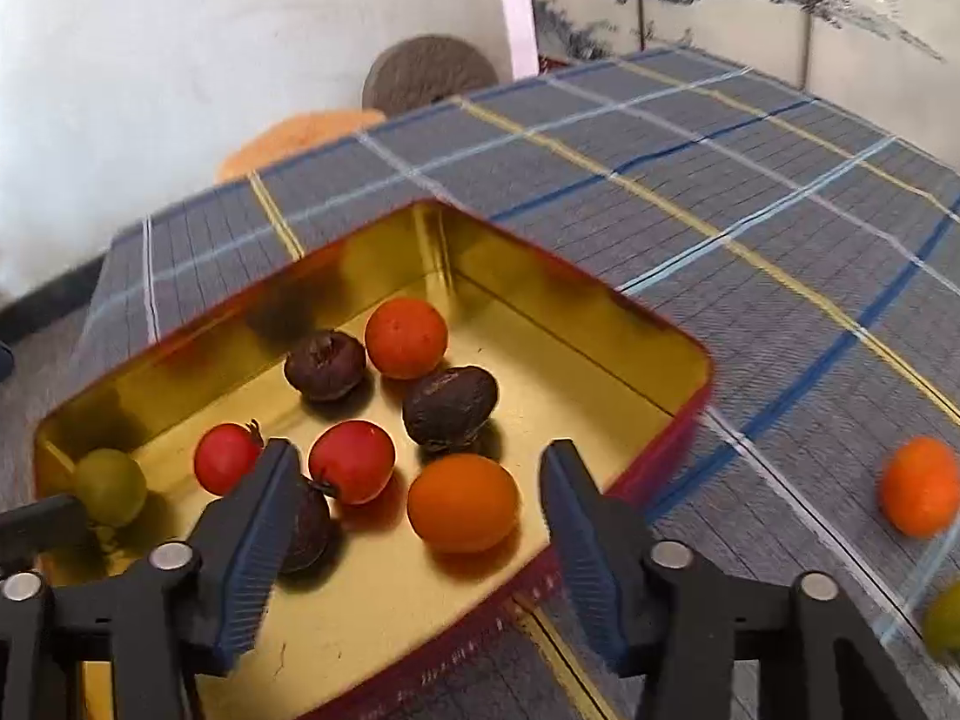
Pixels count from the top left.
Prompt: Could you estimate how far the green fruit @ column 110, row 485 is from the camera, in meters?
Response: Somewhere near 0.193 meters.

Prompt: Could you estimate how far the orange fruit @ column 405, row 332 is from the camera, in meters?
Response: Somewhere near 0.234 meters.

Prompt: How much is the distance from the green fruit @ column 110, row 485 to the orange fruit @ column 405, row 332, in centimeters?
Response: Straight line: 14.7 centimeters.

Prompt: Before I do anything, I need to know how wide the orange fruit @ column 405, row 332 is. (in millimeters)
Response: I'd say 37 millimeters.

